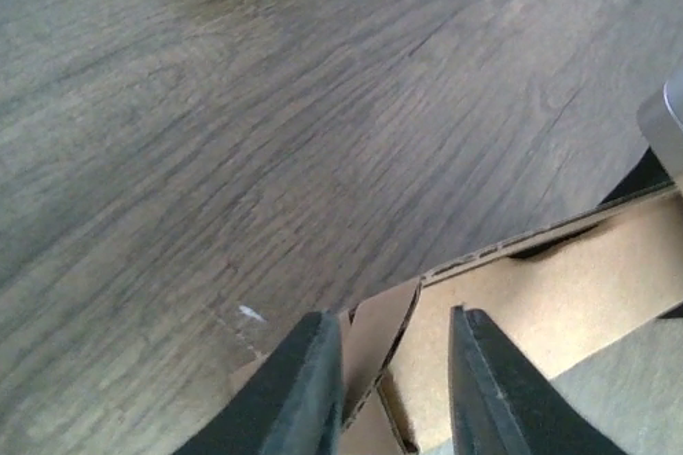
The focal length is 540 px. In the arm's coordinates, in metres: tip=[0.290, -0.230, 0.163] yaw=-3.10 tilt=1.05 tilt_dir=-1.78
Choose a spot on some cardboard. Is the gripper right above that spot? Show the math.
Cardboard: pixel (617, 265)
Spot straight below the gripper: (375, 355)
Error right in the picture: about 0.072 m
Error up in the picture: about 0.029 m
Picture right, in the arm's axes = (cos(yaw), sin(yaw)) = (cos(-3.10), sin(-3.10)) = (-0.999, -0.042)
Picture up, in the arm's axes = (-sin(yaw), cos(yaw)) = (0.042, -0.999)
Move = error right * picture right + error up * picture up = 0.072 * (-0.999, -0.042) + 0.029 * (0.042, -0.999) = (-0.071, -0.032) m
Target = tip + move = (0.290, -0.230) + (-0.071, -0.032) = (0.219, -0.262) m
Distance to move = sqrt((-0.071)^2 + (-0.032)^2) = 0.078 m
Lined up (within 0.02 m)? 0.078 >= 0.02, so no
